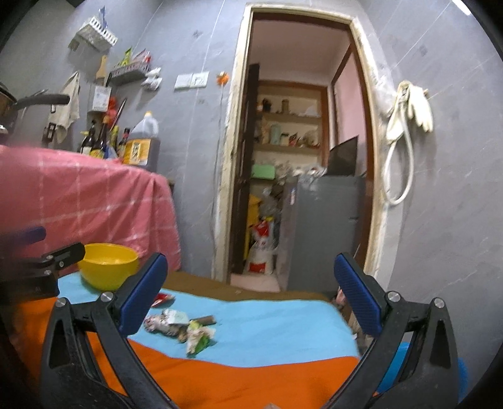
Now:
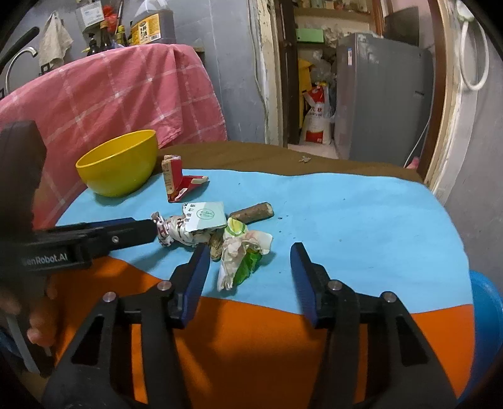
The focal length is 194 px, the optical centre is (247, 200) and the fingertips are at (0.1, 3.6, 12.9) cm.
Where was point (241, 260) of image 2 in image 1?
[199, 339]
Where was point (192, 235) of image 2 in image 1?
[169, 326]
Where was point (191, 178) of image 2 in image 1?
[163, 295]
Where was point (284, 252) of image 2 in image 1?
[223, 340]
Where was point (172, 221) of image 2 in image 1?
[156, 317]
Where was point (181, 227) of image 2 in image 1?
[163, 321]
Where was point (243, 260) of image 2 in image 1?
[200, 339]
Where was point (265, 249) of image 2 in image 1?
[211, 336]
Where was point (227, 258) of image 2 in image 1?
[191, 337]
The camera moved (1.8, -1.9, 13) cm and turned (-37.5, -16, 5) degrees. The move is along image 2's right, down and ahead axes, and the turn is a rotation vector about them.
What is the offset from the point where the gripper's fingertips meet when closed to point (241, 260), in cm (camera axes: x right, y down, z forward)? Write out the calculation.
Match in image 1: (199, 339)
Lens distortion: too large to triangulate
Depth ≈ 12.3 cm
Right of the camera = (x - centre x) * depth / focal length = (241 - 247) * 12.3 / 194 = -0.4 cm
Down from the camera = (y - centre y) * depth / focal length = (260 - 200) * 12.3 / 194 = 3.8 cm
Offset = (right, down, depth) - fingertips = (-0.4, 3.8, 12.3) - (0.1, 3.6, 12.9) = (-0.5, 0.2, -0.6) cm
Would the fingertips close on that exact spot? yes
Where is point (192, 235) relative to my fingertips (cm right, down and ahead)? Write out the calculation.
Match in image 1: (169, 326)
Lens distortion: too large to triangulate
Depth ≈ 14.4 cm
Right of the camera ≈ -4.3 cm
Down from the camera ≈ 2.8 cm
Offset = (right, down, depth) - fingertips = (-4.3, 2.8, 14.4) - (0.1, 3.6, 12.9) = (-4.4, -0.8, 1.5) cm
Would the fingertips close on that exact spot? no
